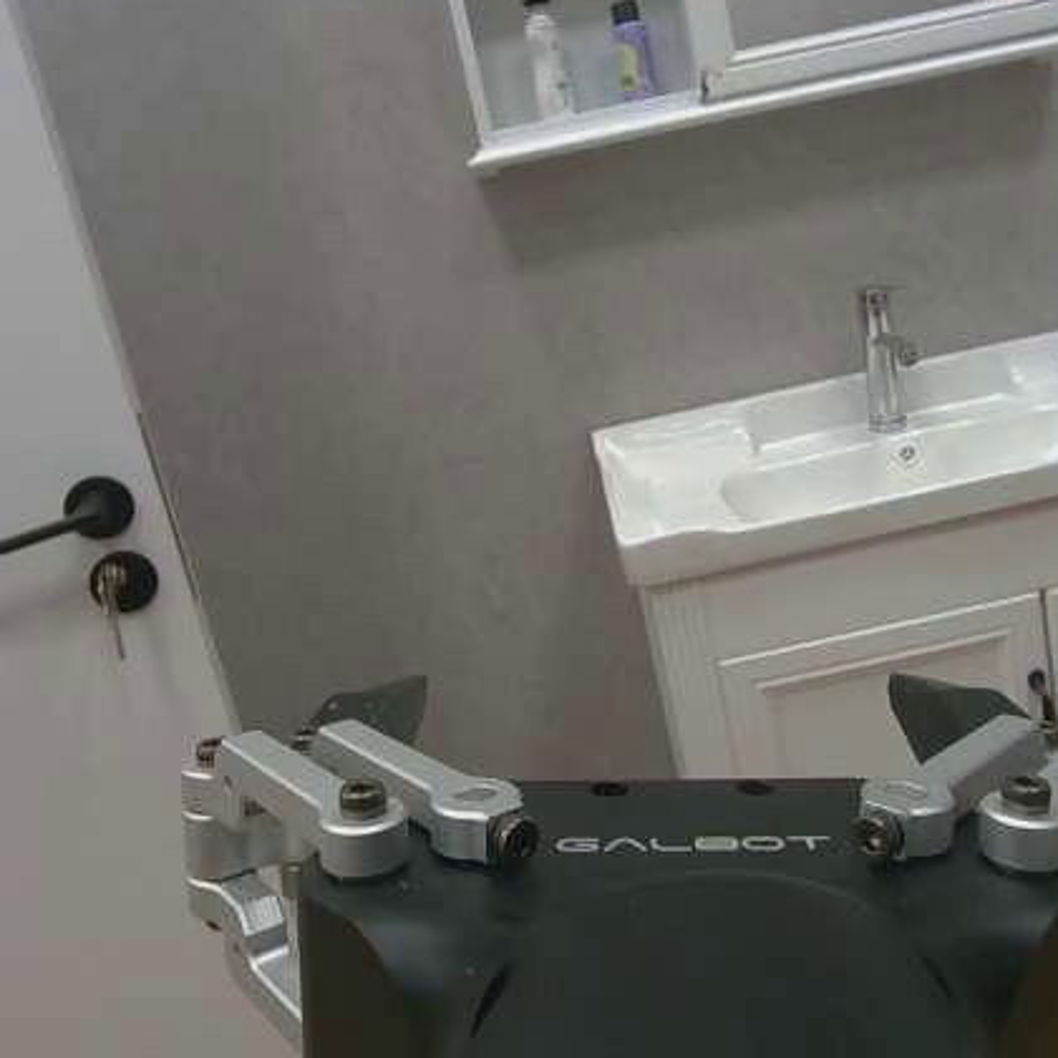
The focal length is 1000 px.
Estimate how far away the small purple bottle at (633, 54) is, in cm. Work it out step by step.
Real size ≈ 12.5 cm
Opposite edges: (624, 0), (641, 99)
Size in pixels = √((641 - 624)² + (99 - 0)²) = 100 px
Distance from the camera = focal length × real size / size in pixels = 1000 × 12.5 / 100 = 125.0 cm
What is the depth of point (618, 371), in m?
1.373
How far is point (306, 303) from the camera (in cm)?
132.9
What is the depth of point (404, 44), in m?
1.270
